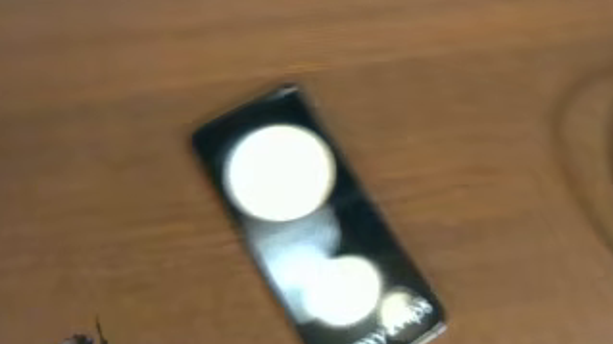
What's the camera depth reading for the spot at pixel [439, 58]?
Answer: 0.387 m
What's the camera depth reading for the spot at pixel [91, 60]?
Answer: 0.400 m
What's the camera depth reading for the spot at pixel [385, 177]?
Answer: 0.361 m
